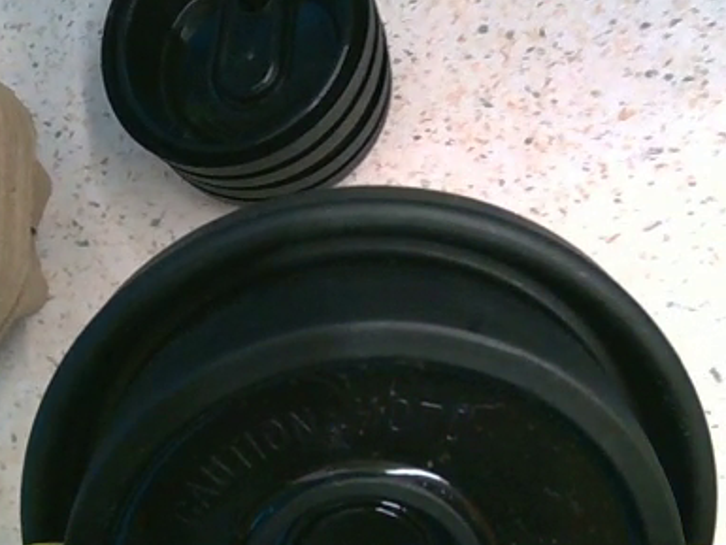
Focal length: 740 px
Operator: Between pixel (x=123, y=174) and pixel (x=236, y=247), which is nearer the lens?
Robot: pixel (x=236, y=247)
Operator: How far away does the round black plastic lid at (x=364, y=487) sit from the point where this was shot, in m? Leave out the unit.
Robot: 0.08
Operator: I need to know: is pixel (x=253, y=132) over 0.51 m from the camera?
Robot: No.
Operator: Let me know the depth of pixel (x=287, y=300). Give it in m. Leave out the unit.
Robot: 0.08
Operator: Say the depth of pixel (x=140, y=206). Give it in m. Leave out the unit.
Robot: 0.29
Operator: From the camera, how far is pixel (x=2, y=530), in m? Leave out the unit.
Robot: 0.28
Operator: How far is pixel (x=259, y=140) from me, looking through this camera, in m? Leave out the unit.
Robot: 0.22
